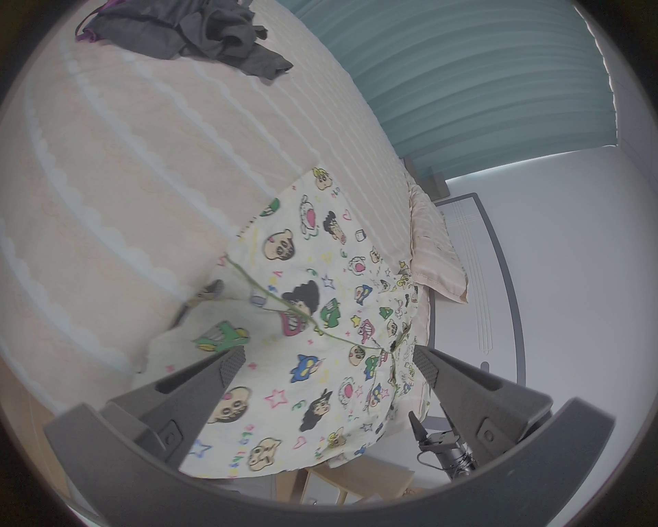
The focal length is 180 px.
the surface at (477,199)/the surface at (430,414) closer to camera = The surface at (430,414).
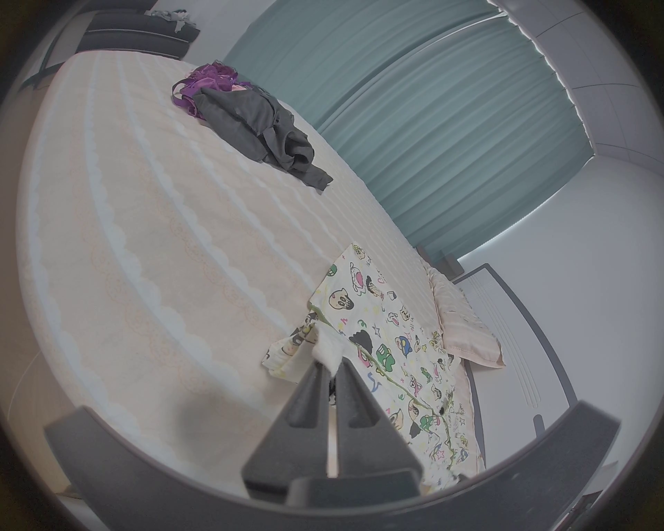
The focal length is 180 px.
the surface at (397,264)/the surface at (451,256) closer to camera = The surface at (397,264).
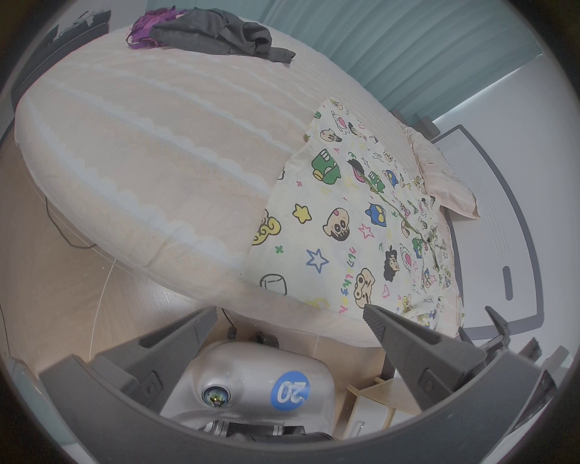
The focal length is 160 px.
the surface at (175,285)/the surface at (348,263) closer to camera = The surface at (175,285).
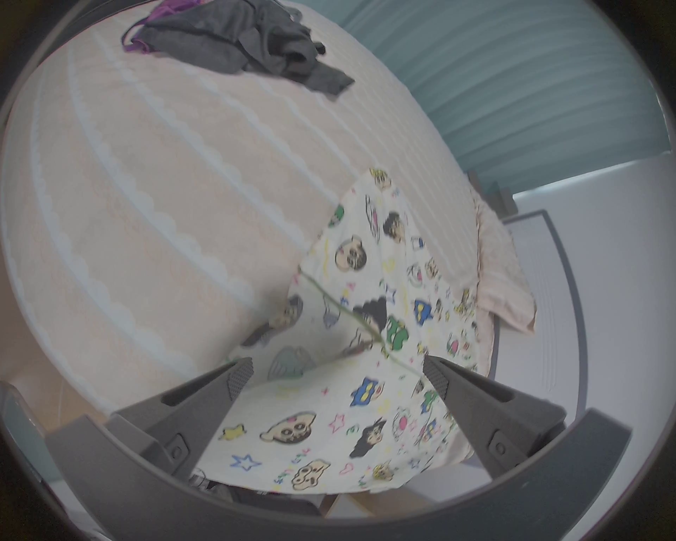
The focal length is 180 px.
the surface at (290,290)/the surface at (390,198) closer to camera = The surface at (290,290).
